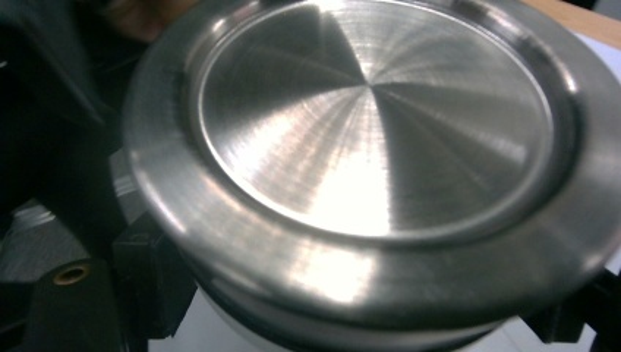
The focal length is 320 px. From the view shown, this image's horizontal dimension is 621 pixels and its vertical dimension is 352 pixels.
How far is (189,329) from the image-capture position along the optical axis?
20.3 centimetres
